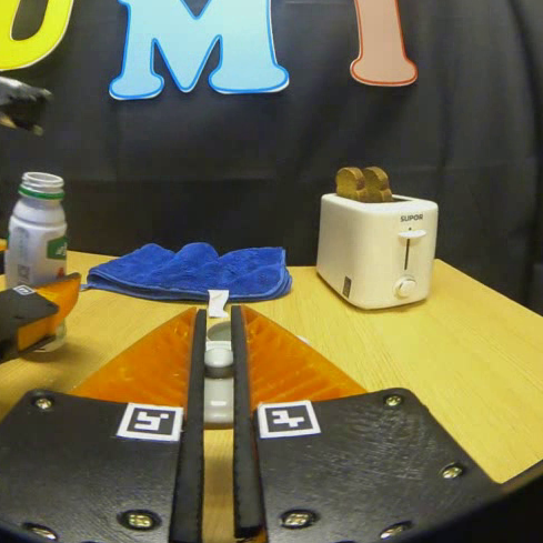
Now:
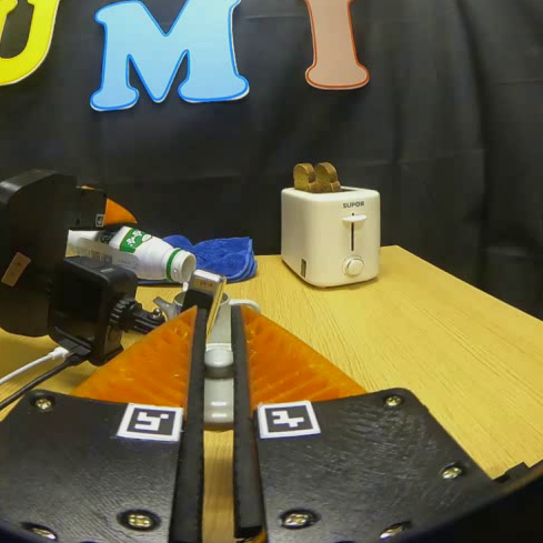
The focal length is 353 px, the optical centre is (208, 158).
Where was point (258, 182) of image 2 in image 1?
[294, 186]
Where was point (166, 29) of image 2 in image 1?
[196, 12]
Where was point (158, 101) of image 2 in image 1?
[185, 91]
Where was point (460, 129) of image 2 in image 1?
[510, 135]
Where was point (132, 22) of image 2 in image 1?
[159, 4]
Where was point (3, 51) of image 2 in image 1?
[17, 33]
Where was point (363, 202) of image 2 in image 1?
[422, 216]
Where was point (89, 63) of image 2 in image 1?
[109, 47]
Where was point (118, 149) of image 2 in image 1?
[138, 142]
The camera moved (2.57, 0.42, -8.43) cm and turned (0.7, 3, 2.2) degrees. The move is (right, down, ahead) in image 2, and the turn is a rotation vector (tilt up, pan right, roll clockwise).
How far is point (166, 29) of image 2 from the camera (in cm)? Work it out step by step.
Match in image 1: (196, 12)
Lens distortion: too large to triangulate
Depth: about 78.5 cm
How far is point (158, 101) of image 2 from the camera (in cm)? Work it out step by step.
Match in image 1: (185, 91)
Lens distortion: too large to triangulate
Depth: about 77.4 cm
